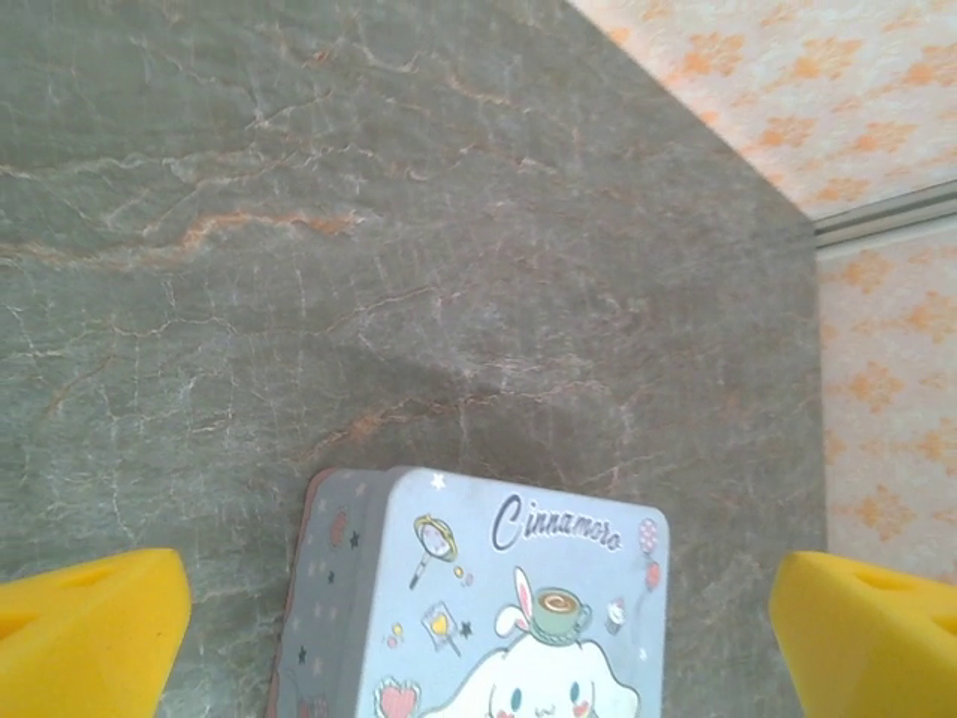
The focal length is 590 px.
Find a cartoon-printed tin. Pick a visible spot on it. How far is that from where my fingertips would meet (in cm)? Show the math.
Where the fingertips would meet: at (478, 578), depth ~ 9.4 cm
Cartoon-printed tin: at (453, 597), depth ~ 21.7 cm
Forward = object depth - fingertip depth = 21.7 - 9.4 = 12.3 cm
Right of the fingertips ~ -0.8 cm
Down from the fingertips ~ 5.3 cm
Total distance = sqrt(forward**2 + right**2 + down**2) = sqrt(12.3**2 + (-0.8)**2 + 5.3**2) = 13.4 cm
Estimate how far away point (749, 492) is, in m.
0.520
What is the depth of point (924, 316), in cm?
64.6
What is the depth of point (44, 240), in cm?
21.3
